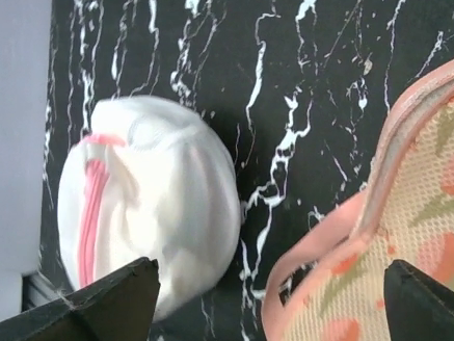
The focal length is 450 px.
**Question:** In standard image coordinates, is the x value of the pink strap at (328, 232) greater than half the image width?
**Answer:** yes

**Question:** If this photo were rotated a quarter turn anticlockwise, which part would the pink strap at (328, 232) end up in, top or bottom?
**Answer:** top

